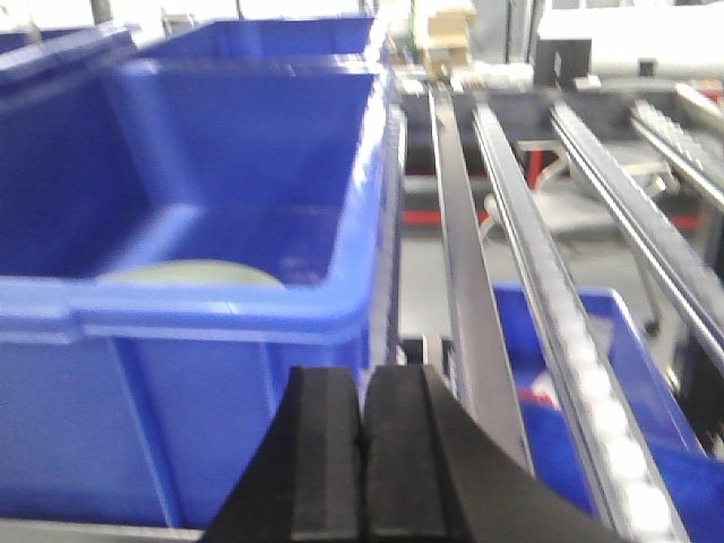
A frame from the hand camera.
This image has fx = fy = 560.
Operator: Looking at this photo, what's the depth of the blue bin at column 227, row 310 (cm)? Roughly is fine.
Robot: Roughly 23 centimetres from the viewpoint.
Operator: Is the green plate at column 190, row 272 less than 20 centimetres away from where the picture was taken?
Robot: nope
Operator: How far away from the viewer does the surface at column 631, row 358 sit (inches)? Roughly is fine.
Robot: 42 inches, roughly.
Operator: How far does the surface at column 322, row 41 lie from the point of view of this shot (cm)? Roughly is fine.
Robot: The surface at column 322, row 41 sits about 107 centimetres away.
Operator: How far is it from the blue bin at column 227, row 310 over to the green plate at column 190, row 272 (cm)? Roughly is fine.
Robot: That's roughly 29 centimetres.
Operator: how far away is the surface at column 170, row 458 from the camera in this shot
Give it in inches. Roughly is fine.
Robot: That's 12 inches.
